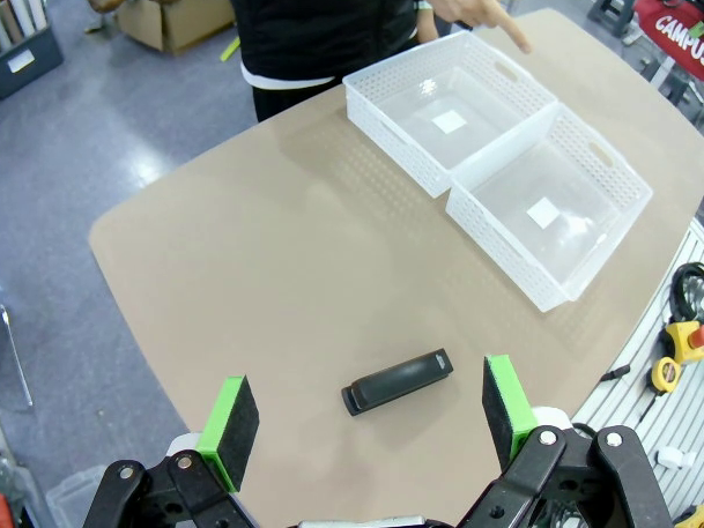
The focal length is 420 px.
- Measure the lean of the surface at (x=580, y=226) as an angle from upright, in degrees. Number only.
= 90
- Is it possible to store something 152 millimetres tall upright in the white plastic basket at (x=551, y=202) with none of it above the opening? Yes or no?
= no
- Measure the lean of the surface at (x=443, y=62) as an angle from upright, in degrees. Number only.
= 11
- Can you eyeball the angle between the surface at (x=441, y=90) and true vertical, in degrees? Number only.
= 88
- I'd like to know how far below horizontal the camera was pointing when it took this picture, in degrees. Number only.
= 64
